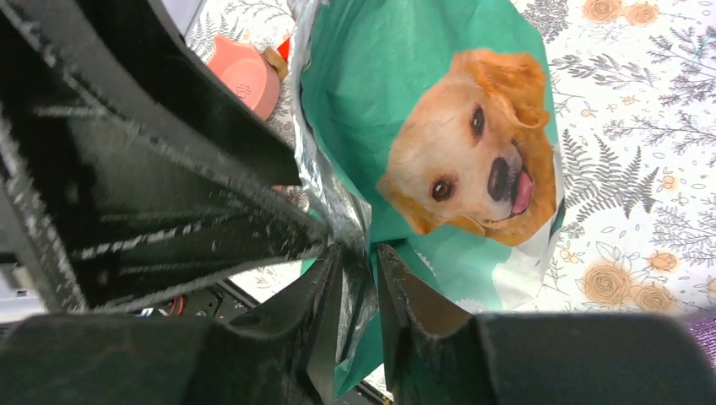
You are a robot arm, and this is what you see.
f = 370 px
[request] Measure the spot at [150, 202] to the spot at [203, 75], straight line. Use centimeters.
[reply] 6.5
[request] The spot at [359, 146] is less than 30 centimeters from camera, true? Return a boolean.
[reply] true
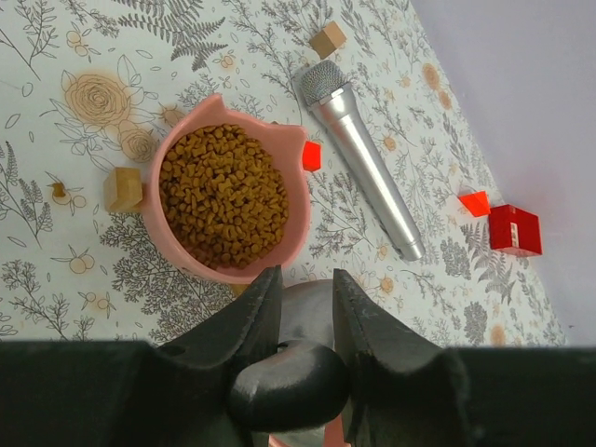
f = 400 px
[request] Measure the spot at [381, 304] to the spot at [34, 267], straight line. Use centimeters.
[reply] 31.6
[request] The spot at [34, 267] is less than 20 centimeters from camera, true? Return a boolean.
[reply] false
